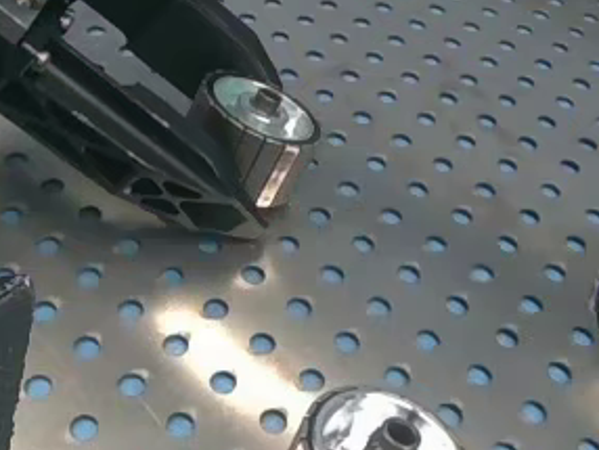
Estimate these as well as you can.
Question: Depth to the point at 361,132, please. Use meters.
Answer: 0.277 meters

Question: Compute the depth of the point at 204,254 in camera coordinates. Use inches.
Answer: 8.8 inches

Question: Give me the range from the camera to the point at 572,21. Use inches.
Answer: 13.9 inches

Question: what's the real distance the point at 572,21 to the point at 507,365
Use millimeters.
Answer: 189 millimeters

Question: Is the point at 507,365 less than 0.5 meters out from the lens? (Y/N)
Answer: Y

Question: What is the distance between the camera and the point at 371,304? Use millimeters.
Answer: 228 millimeters

